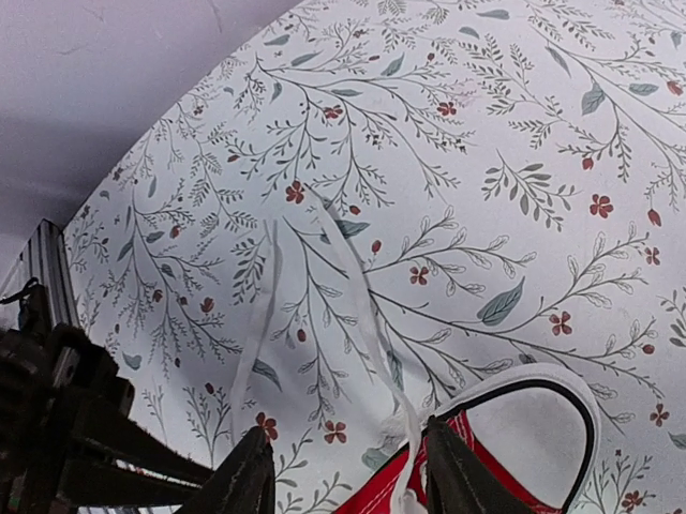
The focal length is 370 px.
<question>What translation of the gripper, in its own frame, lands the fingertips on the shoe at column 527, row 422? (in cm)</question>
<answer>7.3 cm to the right, 2.8 cm down, 2.2 cm forward</answer>
